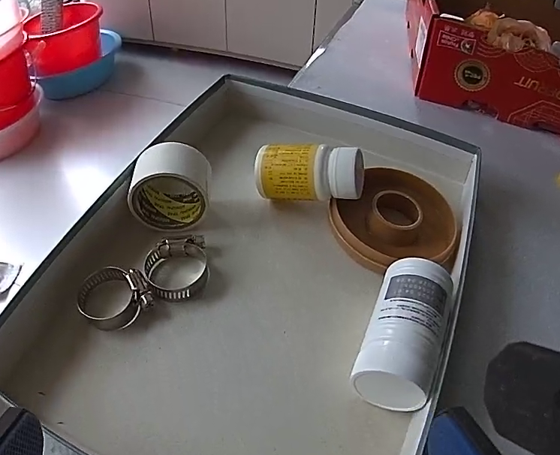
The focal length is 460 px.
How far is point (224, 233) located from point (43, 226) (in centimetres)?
88.4

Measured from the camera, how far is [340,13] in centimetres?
120.3

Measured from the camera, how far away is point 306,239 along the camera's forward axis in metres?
0.28

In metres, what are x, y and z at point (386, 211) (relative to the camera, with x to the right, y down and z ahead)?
(0.070, -0.011, 0.296)

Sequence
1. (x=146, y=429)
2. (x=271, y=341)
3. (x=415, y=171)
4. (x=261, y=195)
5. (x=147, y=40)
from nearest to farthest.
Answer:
(x=146, y=429)
(x=271, y=341)
(x=261, y=195)
(x=415, y=171)
(x=147, y=40)

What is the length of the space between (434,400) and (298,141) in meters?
0.23

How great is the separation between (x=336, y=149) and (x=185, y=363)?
148 millimetres

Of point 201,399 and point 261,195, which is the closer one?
point 201,399

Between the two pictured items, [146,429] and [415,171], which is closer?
[146,429]

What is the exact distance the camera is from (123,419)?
19.8cm

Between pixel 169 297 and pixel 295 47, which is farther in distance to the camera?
pixel 295 47

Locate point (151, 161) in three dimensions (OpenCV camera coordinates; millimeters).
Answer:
(-73, -39, 255)

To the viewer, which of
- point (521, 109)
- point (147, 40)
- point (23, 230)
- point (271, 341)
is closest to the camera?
point (271, 341)

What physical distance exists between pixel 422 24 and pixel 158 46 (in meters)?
1.41

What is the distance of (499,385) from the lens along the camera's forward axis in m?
0.08

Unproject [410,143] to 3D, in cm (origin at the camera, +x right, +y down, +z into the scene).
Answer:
(9.7, -6.4, 33.1)

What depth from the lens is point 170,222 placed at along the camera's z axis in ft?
0.91

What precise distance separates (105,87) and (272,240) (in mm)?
1355

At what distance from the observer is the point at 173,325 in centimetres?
23.5

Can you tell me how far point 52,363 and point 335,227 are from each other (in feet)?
0.59

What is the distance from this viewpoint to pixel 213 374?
0.716ft

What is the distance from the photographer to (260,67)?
147.4cm

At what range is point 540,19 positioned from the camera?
0.52m
